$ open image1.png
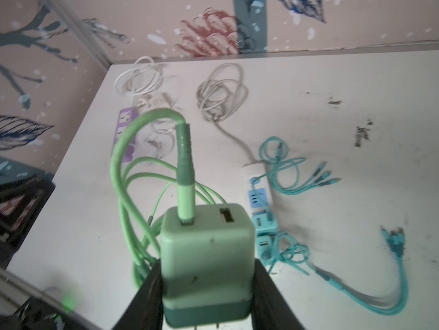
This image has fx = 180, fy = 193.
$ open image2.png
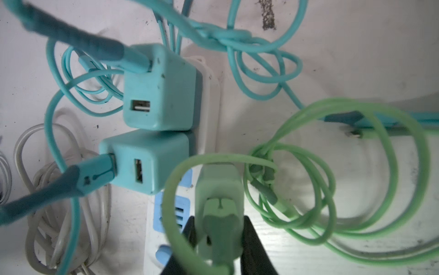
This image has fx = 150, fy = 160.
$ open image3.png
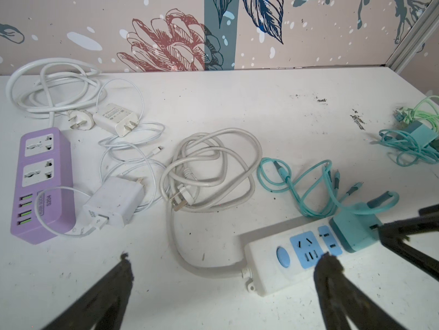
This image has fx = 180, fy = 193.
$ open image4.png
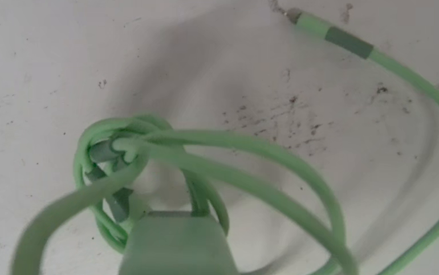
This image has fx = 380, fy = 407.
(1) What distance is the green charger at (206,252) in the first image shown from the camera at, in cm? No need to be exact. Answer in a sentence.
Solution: I'd say 7 cm.
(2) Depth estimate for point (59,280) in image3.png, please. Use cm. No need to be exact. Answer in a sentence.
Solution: The depth is 21 cm.
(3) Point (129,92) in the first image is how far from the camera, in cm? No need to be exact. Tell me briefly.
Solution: Depth: 59 cm.
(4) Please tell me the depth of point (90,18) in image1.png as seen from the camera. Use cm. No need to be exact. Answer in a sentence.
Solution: I'd say 59 cm.
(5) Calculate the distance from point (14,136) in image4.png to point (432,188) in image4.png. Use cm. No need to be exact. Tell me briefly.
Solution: Just about 18 cm.
